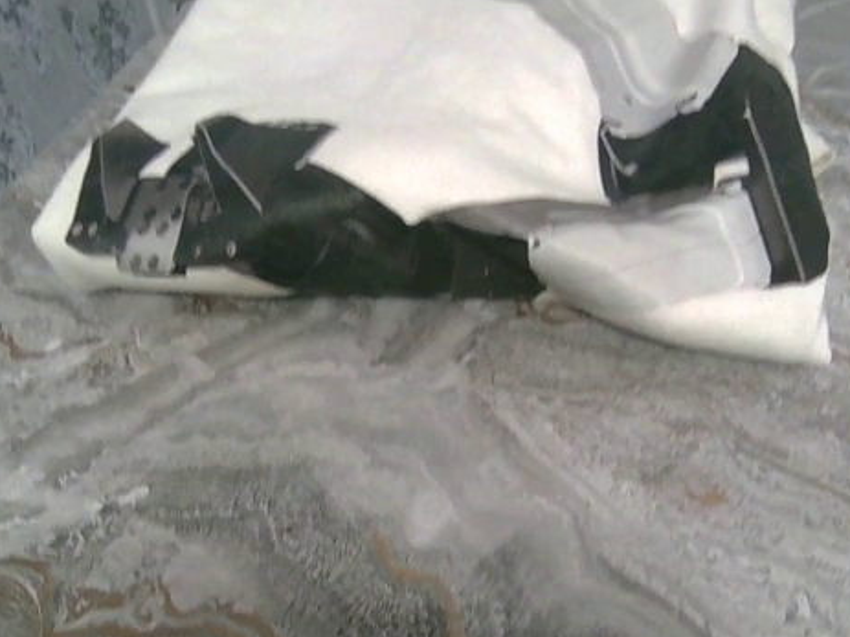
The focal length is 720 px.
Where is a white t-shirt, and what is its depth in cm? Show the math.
Pixel: (425, 92)
Endpoints: (67, 173), (812, 173)
Size in pixels = 812 - 67 = 745 px
Actual size ≈ 20.6 cm
Distance from the camera = focal length * actual size / size in pixels = 720 * 20.6 / 745 = 19.9 cm
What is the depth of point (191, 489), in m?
0.177
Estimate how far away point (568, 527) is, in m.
0.166
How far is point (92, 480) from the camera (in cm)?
18.0
